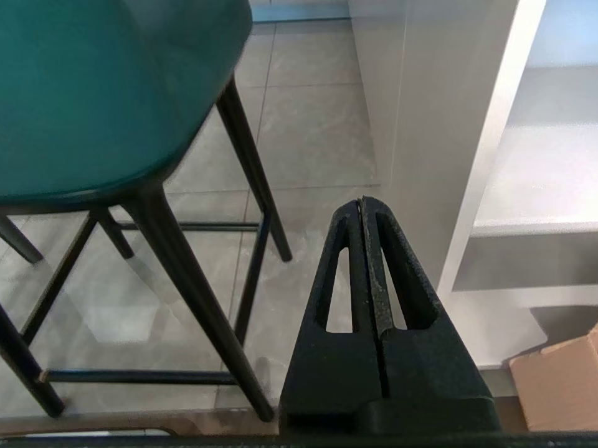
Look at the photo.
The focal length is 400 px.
Input: Which is closest to the camera between the surface at <83, 201> and the surface at <131, 50>?
Output: the surface at <131, 50>
Input: Let me know the depth of the teal stool at <65, 94>.
Output: ~11.1 in
Input: How far apart are the surface at <131, 50> and the teal stool at <65, 94> in real space, point to point?
Output: ~2.2 in
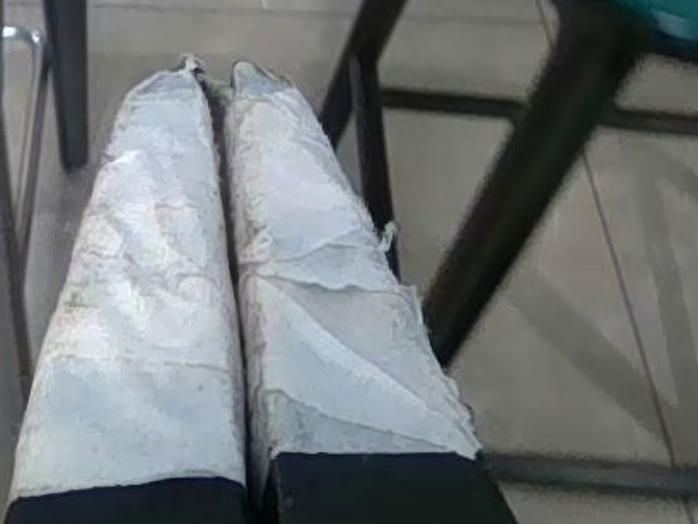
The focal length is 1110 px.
Input: Which is closest to the camera between the surface at <634, 203> and the surface at <52, 38>?
Output: the surface at <52, 38>
Input: Let me know the depth of the surface at <616, 145>.
Output: ~47.9 in
Input: How far apart are the surface at <234, 14> and the surface at <656, 147> in real space, point to point?
Output: ~18.3 in
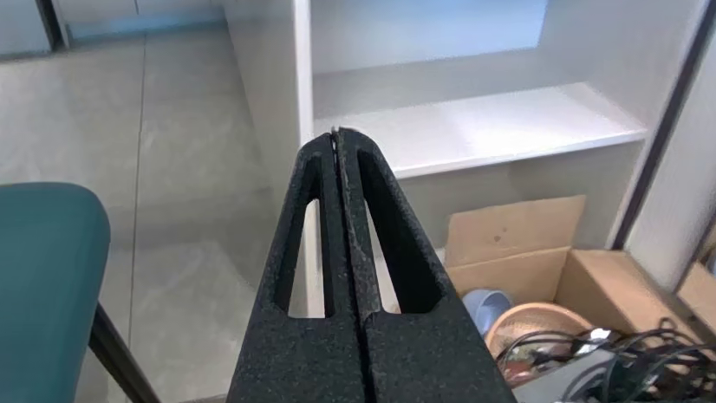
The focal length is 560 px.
Input: Which is closest to the camera between the surface at <523, 43> and the open white shelf at <480, 122>?
Output: the open white shelf at <480, 122>
Input: Let me know the depth of the surface at <179, 142>.
Output: ~67.0 in
Input: How far apart are the surface at <510, 9> and the open white shelf at <480, 122> in real space, point to point?
Output: ~12.0 in
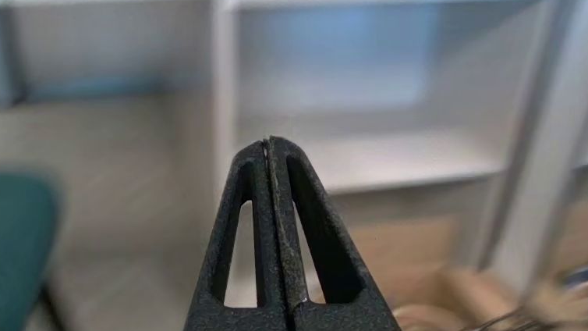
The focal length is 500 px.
Input: Which is closest to the camera between the surface at <424, 15> and the surface at <85, 250>?
Output: the surface at <424, 15>
Input: Let me know the depth of the surface at <512, 229>.
Output: ~43.2 in
Input: How far apart are the surface at <424, 15> and the surface at <89, 214> in real space, point to point?
Output: ~46.1 in
